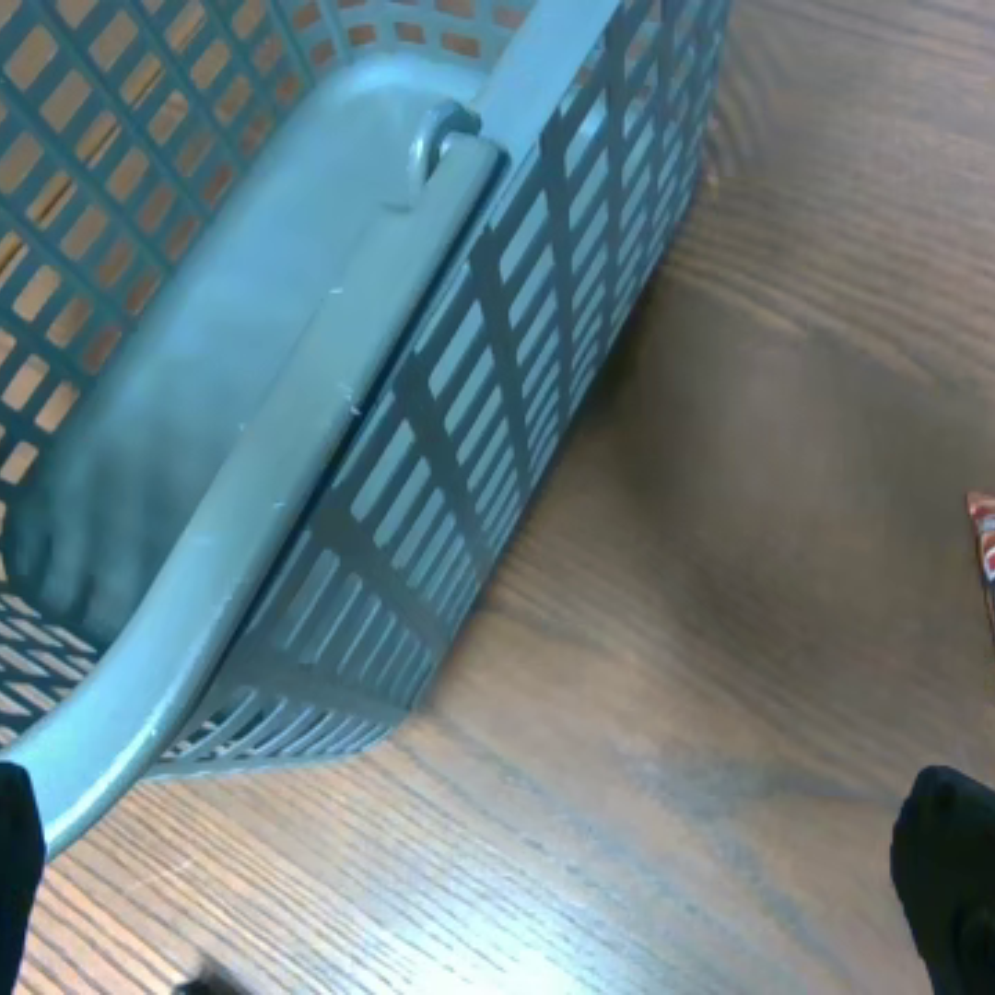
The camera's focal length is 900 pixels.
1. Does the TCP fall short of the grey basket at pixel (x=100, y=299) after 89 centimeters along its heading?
No.
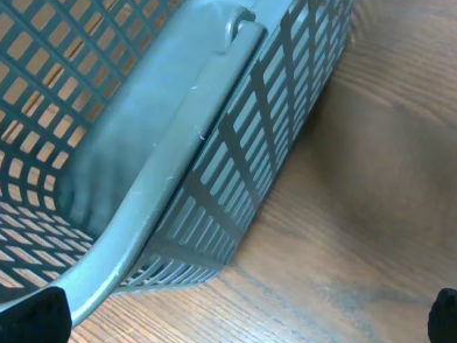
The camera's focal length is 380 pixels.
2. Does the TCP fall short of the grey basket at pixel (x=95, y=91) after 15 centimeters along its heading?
Yes.
